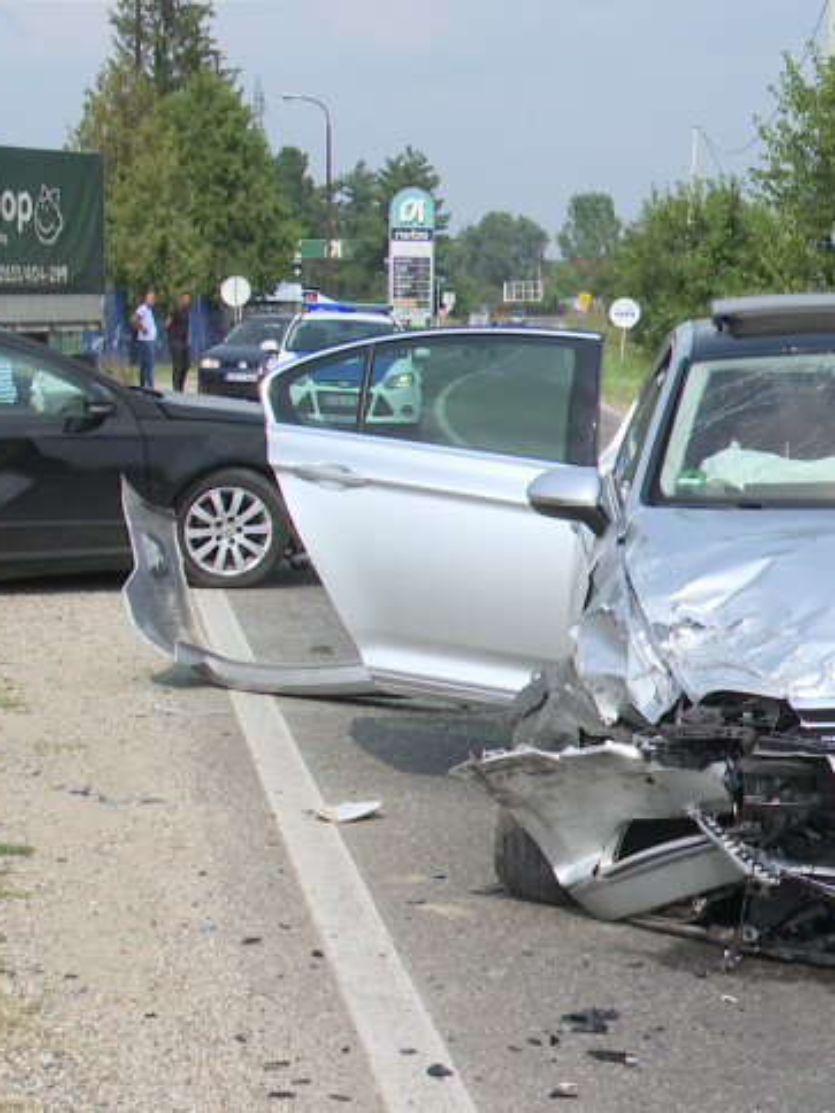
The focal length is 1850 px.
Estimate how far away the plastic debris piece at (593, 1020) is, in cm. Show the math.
Opposite edges: (560, 1019), (619, 1019)
True span: about 13.4 cm
Span in the image = 619 - 560 = 59 px
Distance from the camera = focal length * true span / span in the image = 1850 * 13.4 / 59 = 420.2 cm
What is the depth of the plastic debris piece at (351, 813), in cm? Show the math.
Opposite edges: (313, 812), (382, 807)
True span: about 22.6 cm
Span in the image = sqrt((382 - 313)^2 + (812 - 807)^2) = 69 px
Distance from the camera = focal length * true span / span in the image = 1850 * 22.6 / 69 = 605.9 cm
